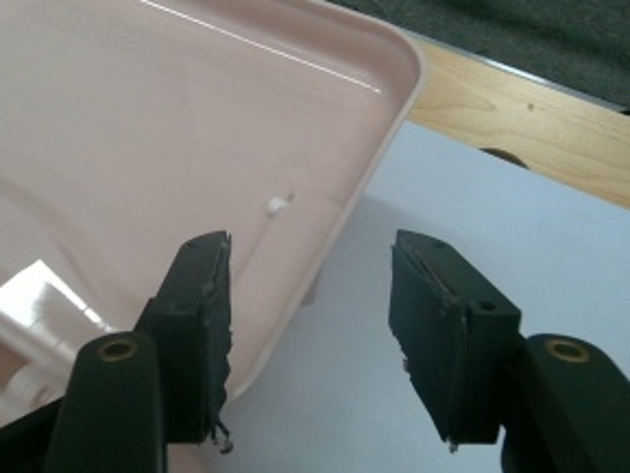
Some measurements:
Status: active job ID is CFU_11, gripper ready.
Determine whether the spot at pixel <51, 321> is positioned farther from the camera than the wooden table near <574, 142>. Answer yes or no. No
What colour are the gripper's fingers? The gripper's fingers are black.
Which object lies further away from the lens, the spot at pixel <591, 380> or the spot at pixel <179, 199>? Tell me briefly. Probably the spot at pixel <179, 199>.
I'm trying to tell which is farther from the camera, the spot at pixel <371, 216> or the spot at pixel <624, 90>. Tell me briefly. Looks like the spot at pixel <624, 90>.
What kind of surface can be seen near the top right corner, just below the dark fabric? A light wooden surface
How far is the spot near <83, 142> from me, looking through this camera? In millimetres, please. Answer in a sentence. Its depth is about 169 mm.
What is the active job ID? CFU_11
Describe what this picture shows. Two dark gripper fingers are open over the edge of a shiny pale pink tray with a small white object in it, next to a white sheet on a light wooden surface.
